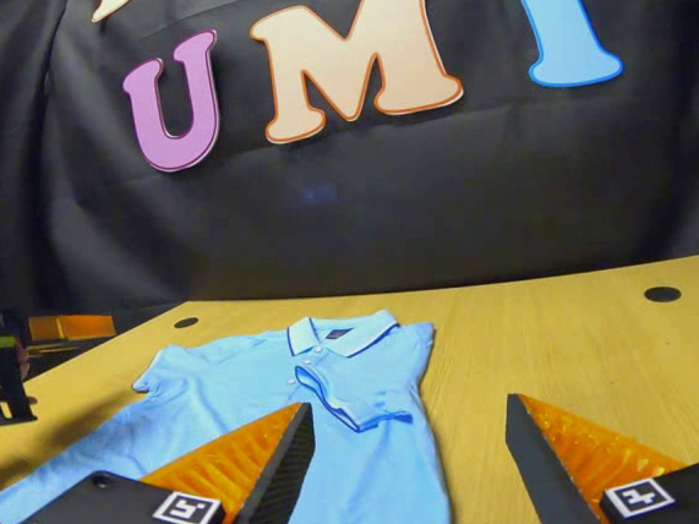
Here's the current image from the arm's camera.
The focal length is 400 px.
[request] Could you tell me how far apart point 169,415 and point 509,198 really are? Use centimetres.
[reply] about 60.1 centimetres
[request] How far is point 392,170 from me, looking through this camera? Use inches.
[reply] about 25.1 inches
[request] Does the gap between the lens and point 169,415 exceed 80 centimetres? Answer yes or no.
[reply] no
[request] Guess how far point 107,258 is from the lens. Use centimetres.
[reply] about 87.2 centimetres
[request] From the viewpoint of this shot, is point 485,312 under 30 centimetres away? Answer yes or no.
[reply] no
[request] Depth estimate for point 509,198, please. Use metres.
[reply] about 0.591 metres
